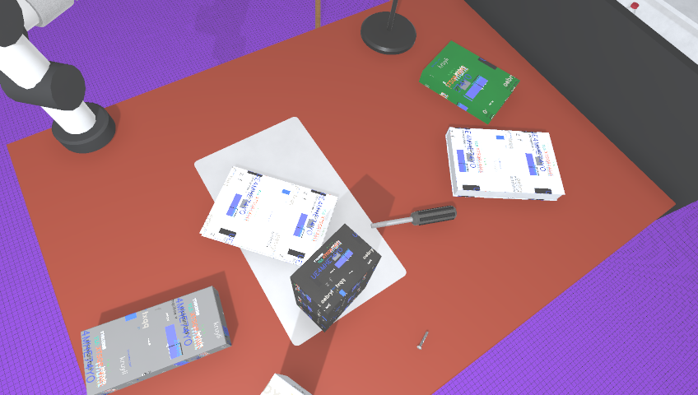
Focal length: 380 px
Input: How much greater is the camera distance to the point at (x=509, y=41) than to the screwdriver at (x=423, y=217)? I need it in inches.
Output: 9.2
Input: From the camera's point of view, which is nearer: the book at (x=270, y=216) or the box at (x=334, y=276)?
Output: box
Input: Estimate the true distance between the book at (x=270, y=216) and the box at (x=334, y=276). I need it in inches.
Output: 9.3
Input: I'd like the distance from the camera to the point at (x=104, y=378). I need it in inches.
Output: 19.5
